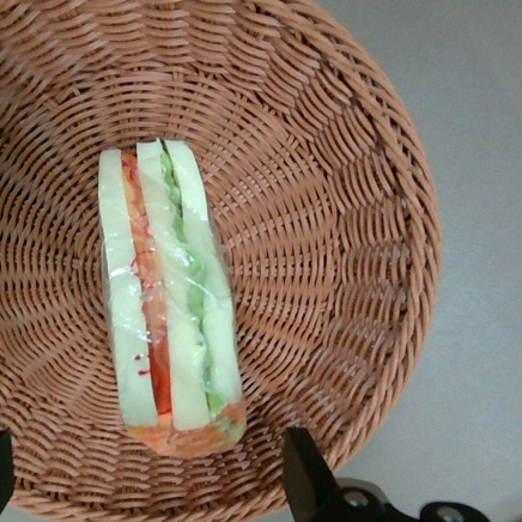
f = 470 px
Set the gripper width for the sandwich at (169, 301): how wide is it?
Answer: ~0.048 meters.
